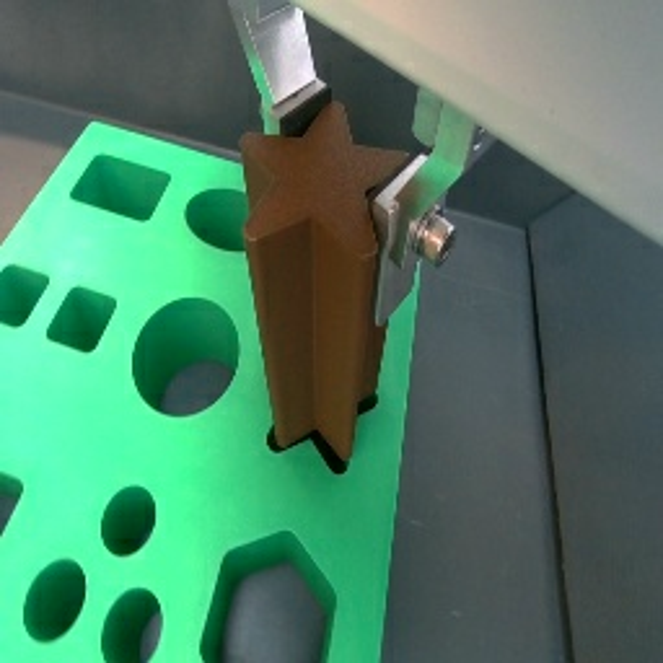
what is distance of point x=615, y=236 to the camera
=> 10.7 inches
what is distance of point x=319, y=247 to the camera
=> 4.5 inches
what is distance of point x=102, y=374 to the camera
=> 7.7 inches
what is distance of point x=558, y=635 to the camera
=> 8.3 inches
